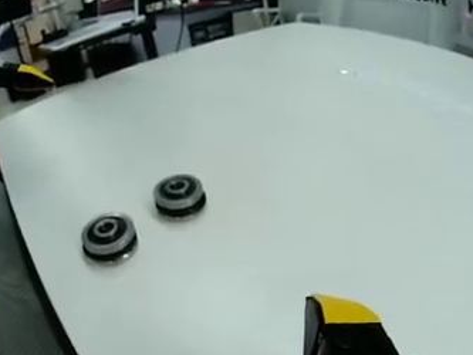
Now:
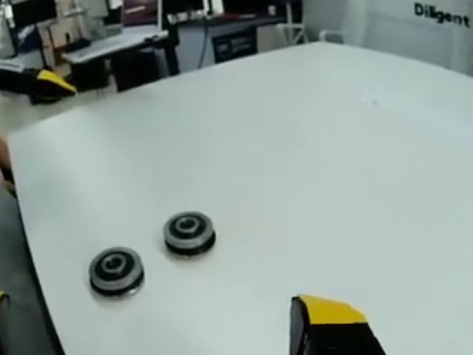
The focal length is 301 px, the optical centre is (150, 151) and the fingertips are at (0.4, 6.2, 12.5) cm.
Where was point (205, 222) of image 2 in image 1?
[194, 183]
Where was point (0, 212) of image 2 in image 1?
out of view
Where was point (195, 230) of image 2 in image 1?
[185, 191]
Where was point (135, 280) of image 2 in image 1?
[128, 244]
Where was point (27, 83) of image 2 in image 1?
[8, 76]
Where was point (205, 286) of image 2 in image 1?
[198, 248]
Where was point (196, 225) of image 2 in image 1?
[186, 186]
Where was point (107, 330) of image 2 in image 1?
[102, 295]
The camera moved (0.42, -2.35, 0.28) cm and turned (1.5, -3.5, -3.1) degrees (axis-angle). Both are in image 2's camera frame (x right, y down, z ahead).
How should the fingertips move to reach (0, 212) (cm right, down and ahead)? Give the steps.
Match in image 1: out of view, so can't triangulate
Depth by eye: about 32.3 cm
Right of the camera: about -17.8 cm
Down from the camera: about 7.2 cm
From the fingertips = (right, down, depth) - fingertips = (-17.8, 7.2, 32.3) - (0.4, 6.2, 12.5) = (-18.2, 1.0, 19.8) cm
Between the fingers? no
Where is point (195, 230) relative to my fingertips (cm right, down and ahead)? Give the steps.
Match in image 1: (185, 191)
Lens distortion: too large to triangulate
Depth by eye: about 23.5 cm
Right of the camera: about 3.6 cm
Down from the camera: about 6.4 cm
From the fingertips = (right, down, depth) - fingertips = (3.6, 6.4, 23.5) - (0.4, 6.2, 12.5) = (3.2, 0.2, 11.0) cm
Between the fingers? no
